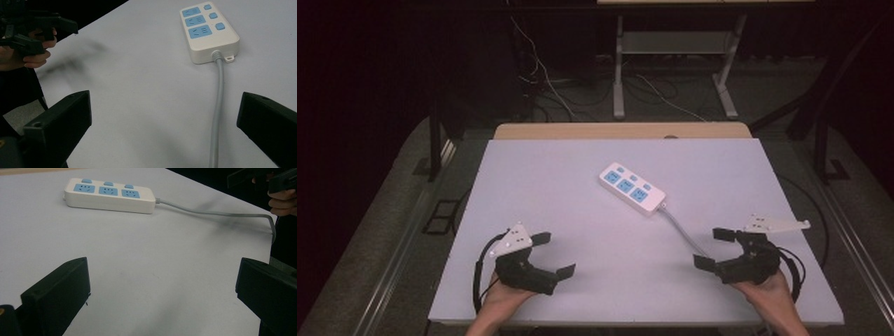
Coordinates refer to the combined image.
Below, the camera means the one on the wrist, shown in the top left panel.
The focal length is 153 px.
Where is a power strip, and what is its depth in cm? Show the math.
Position in the image: (209, 32)
Opposite edges: (187, 40), (232, 28)
Apparent span = sqrt((232 - 187)^2 + (40 - 28)^2) = 47 px
Real span ≈ 7.0 cm
Depth = focal length * real span / apparent span = 153 * 7.0 / 47 = 22.8 cm
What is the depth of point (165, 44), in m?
0.313
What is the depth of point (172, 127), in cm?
18.6
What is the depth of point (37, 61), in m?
0.317
